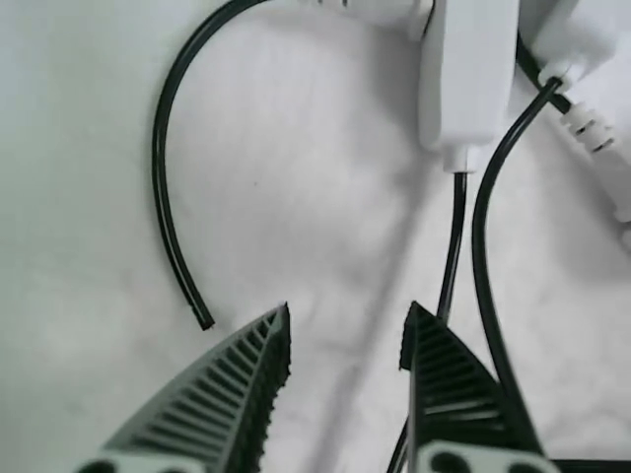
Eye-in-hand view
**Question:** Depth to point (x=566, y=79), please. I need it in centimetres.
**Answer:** 13 centimeters.

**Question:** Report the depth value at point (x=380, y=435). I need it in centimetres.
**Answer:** 16 centimeters.

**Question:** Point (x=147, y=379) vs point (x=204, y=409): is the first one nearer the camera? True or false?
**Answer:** False.

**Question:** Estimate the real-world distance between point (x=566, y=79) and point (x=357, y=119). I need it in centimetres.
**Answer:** 6 centimeters.

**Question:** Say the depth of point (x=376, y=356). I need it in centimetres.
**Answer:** 15 centimeters.

